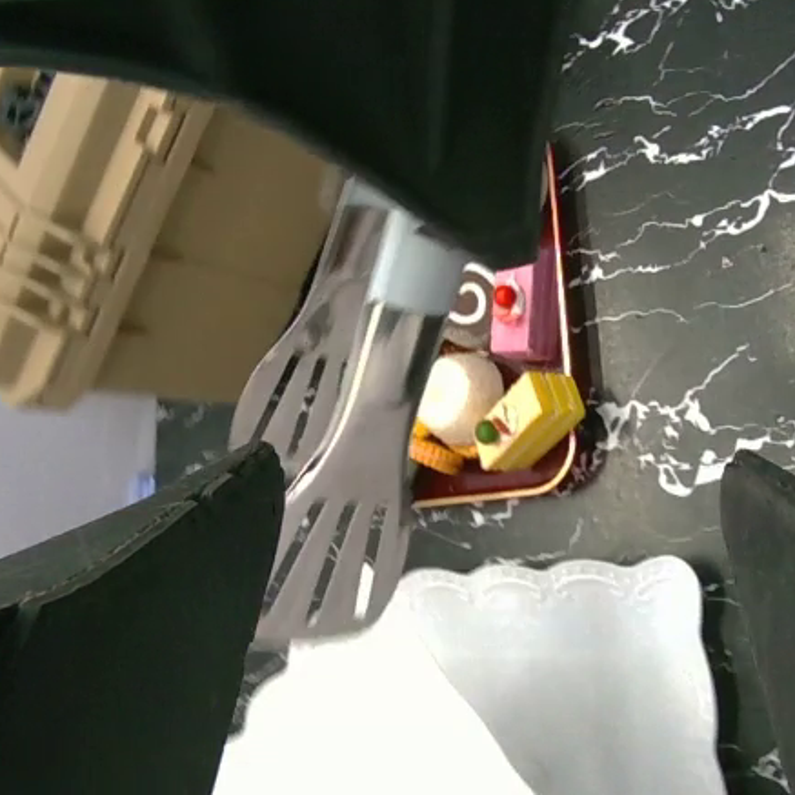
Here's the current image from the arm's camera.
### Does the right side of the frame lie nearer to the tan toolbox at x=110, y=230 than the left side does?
No.

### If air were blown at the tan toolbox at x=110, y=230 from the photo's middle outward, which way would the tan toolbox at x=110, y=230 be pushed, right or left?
Left.

